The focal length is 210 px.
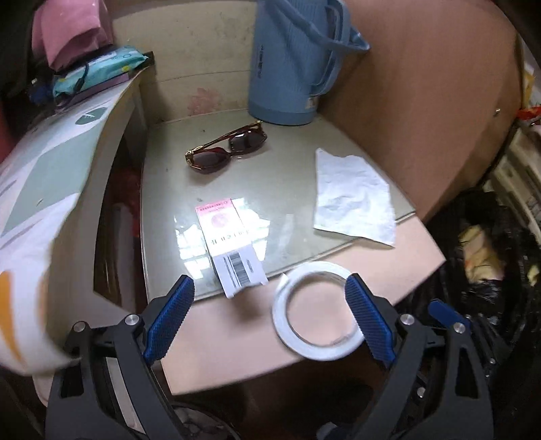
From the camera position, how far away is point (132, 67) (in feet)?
0.682

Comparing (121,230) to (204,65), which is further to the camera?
(204,65)

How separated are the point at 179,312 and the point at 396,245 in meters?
0.275

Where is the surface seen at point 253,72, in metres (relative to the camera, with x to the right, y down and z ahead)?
(-0.031, -0.293, 0.337)

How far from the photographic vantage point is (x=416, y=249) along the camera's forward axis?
0.251 meters

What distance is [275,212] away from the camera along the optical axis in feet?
0.847

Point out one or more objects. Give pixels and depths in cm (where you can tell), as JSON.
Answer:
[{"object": "crumpled white paper tissue", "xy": [353, 198], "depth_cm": 27.5}, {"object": "glass-topped cabinet", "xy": [298, 190]}, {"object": "cluttered white desk", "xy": [57, 176]}, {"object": "blue thermos jug", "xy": [294, 64], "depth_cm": 28.8}, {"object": "white tape roll", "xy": [316, 310], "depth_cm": 19.4}]

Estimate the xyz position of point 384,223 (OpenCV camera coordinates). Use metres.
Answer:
(0.161, 0.004, 0.258)

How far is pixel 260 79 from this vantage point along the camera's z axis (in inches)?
13.02

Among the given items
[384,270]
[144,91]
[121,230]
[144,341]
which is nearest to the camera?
[144,341]

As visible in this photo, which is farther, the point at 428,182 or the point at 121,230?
the point at 121,230

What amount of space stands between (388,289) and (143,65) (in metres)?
0.562

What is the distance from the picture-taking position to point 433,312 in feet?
0.473

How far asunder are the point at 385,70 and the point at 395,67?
0.073 ft

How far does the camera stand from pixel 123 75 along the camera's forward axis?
20.8 centimetres

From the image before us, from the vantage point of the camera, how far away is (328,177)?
29.5 cm

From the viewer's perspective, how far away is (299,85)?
1.063 ft

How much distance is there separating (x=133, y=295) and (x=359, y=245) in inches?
12.25
